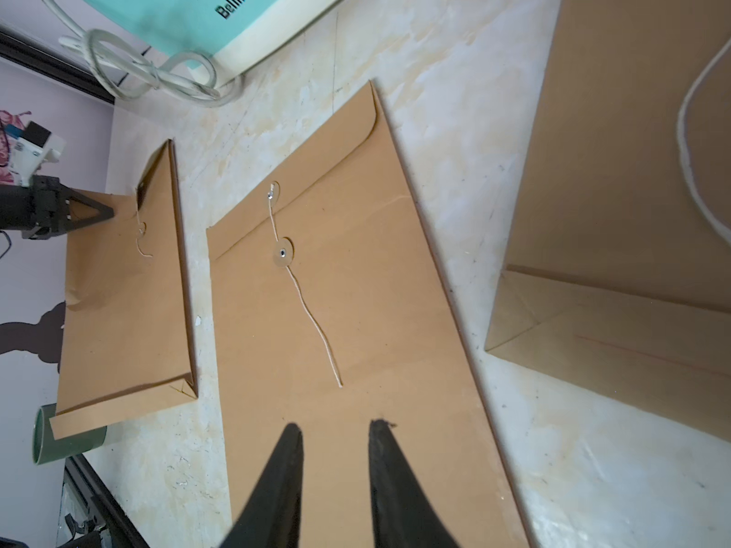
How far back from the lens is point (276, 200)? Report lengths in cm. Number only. 26.6
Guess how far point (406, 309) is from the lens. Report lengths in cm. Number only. 18.9
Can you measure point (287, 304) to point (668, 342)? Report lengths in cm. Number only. 21.4
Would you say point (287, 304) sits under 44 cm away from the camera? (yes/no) Yes
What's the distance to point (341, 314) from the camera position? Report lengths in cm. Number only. 21.5
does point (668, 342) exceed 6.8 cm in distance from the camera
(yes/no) Yes
